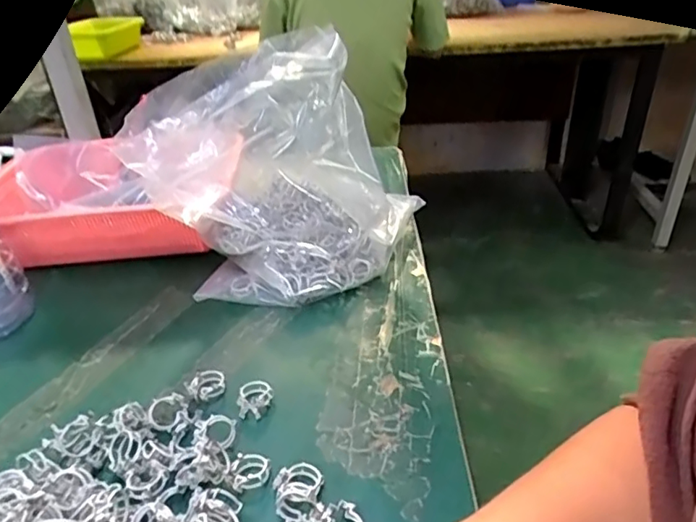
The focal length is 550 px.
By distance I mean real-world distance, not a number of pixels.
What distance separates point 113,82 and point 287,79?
1.43 metres

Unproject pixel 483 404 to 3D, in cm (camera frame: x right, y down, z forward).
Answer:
(32.8, 34.7, 133.9)

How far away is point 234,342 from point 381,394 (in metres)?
0.15

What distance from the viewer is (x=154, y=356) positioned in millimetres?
491

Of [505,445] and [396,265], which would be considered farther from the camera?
[505,445]

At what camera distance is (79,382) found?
473 millimetres

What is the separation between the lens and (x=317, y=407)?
428 mm

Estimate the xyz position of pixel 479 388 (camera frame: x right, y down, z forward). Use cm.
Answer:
(32.3, 31.4, 136.5)

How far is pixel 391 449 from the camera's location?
15.40 inches

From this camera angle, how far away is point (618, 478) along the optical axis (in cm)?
27.8

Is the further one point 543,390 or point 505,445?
point 543,390

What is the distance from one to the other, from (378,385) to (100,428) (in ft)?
0.68

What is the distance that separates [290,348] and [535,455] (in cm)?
96.6

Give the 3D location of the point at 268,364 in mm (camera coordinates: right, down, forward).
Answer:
(-66, 87, 465)

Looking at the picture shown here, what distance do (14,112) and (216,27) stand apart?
680 millimetres

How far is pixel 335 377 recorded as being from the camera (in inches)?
17.84

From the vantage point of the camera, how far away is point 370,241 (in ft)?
1.84

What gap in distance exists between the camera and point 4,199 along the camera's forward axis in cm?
66.0

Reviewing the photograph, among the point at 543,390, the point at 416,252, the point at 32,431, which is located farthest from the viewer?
the point at 543,390

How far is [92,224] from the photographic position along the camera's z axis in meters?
0.59

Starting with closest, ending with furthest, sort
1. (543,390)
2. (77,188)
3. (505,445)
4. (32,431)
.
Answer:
(32,431)
(77,188)
(505,445)
(543,390)

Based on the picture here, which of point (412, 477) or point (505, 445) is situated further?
point (505, 445)

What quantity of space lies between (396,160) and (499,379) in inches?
32.06
